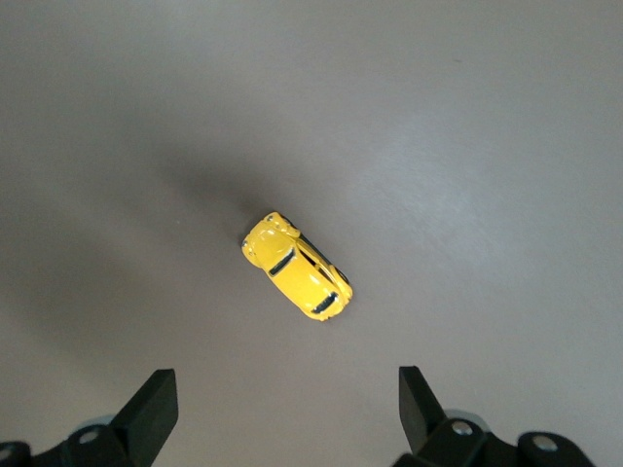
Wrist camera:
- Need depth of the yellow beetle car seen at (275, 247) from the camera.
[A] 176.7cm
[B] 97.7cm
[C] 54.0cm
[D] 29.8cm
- [D] 29.8cm
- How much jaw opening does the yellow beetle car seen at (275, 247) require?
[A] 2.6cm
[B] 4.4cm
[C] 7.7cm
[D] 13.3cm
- [B] 4.4cm
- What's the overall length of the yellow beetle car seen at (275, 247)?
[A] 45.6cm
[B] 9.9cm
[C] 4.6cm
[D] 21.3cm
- [B] 9.9cm
